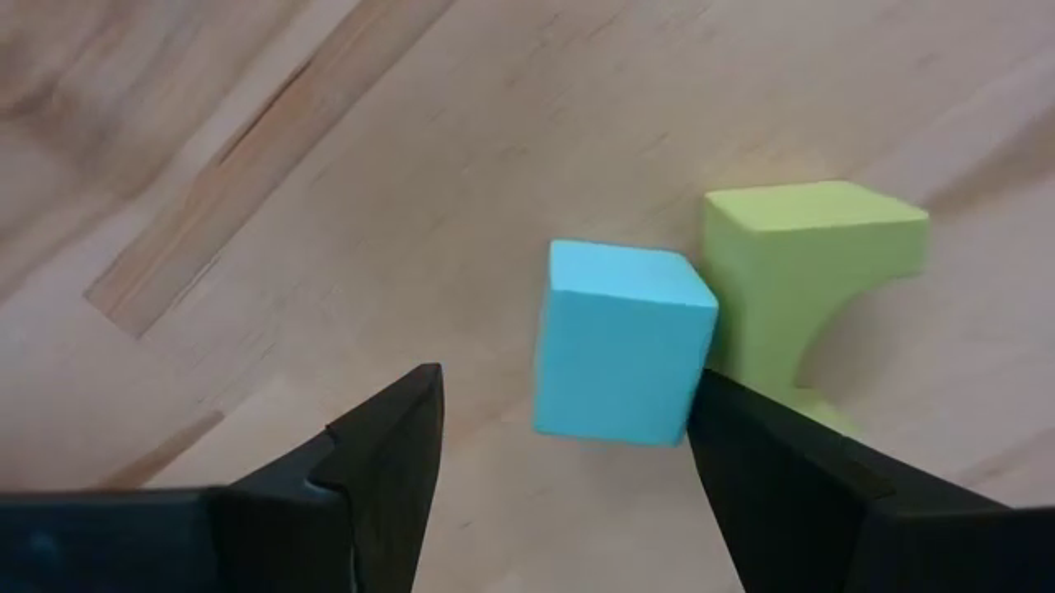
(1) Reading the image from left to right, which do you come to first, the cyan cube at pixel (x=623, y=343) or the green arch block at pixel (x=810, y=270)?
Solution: the cyan cube
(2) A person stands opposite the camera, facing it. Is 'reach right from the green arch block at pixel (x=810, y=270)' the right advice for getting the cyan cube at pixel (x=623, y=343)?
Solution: yes
